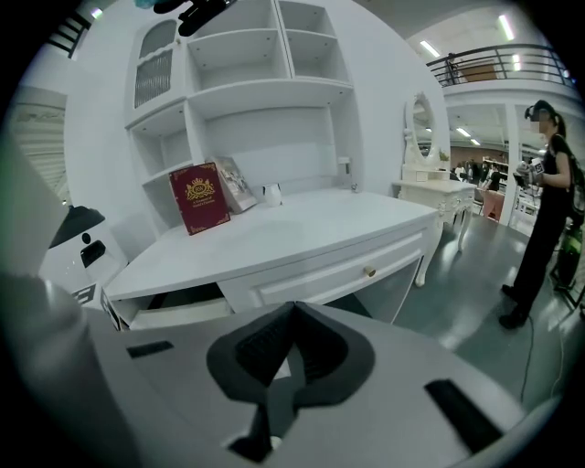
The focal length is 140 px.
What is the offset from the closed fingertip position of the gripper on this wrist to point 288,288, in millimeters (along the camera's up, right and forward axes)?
(-52, -6, 147)

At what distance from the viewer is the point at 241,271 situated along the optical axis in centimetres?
21.4

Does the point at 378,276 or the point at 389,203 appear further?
the point at 389,203

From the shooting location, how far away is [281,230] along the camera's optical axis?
331 millimetres

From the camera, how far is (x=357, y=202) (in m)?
0.472

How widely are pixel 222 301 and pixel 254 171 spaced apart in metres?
0.652

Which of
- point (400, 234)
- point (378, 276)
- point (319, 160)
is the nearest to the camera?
point (400, 234)

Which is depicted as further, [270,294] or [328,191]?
[328,191]

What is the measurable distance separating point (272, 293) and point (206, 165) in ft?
1.529

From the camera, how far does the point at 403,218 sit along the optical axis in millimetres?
293

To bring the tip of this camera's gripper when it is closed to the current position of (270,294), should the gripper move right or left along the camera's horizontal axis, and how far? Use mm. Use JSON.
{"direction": "left", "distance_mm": 41}

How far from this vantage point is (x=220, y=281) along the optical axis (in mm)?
212

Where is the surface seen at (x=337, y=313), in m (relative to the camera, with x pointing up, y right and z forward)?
(-0.054, 0.029, 0.083)

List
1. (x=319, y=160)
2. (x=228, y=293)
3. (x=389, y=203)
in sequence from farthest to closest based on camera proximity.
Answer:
1. (x=319, y=160)
2. (x=389, y=203)
3. (x=228, y=293)

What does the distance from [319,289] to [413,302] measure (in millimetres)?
1092

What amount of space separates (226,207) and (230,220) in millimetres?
56

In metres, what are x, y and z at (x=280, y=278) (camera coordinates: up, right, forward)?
(-0.081, -0.027, 0.240)

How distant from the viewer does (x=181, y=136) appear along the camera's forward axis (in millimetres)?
513

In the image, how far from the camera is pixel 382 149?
33.34 inches

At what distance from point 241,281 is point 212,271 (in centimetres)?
5.3

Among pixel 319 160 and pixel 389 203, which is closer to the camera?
pixel 389 203

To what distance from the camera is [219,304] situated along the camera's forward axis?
0.294m

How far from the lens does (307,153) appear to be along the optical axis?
0.735 m

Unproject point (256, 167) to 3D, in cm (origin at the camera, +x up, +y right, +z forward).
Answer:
(36.1, -21.2, 69.8)

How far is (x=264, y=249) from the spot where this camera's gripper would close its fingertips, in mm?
162

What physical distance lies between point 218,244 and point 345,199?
0.476 m

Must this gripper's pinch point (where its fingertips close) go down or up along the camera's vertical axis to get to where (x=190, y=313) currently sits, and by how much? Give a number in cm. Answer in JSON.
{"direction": "down", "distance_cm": 16.1}
